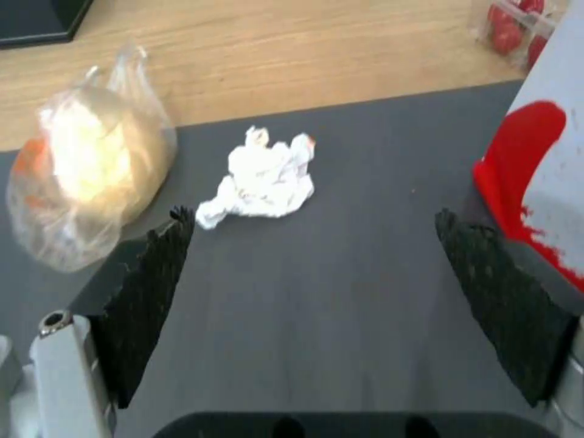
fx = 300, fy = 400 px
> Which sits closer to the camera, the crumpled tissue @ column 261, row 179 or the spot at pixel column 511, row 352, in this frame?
the spot at pixel column 511, row 352
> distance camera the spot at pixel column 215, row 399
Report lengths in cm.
around 16.3 centimeters
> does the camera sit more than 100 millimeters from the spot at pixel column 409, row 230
yes
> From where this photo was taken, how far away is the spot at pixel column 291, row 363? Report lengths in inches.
around 6.7 inches
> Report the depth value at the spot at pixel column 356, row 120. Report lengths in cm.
around 26.7 centimeters
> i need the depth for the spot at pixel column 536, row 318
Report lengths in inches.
around 3.0 inches
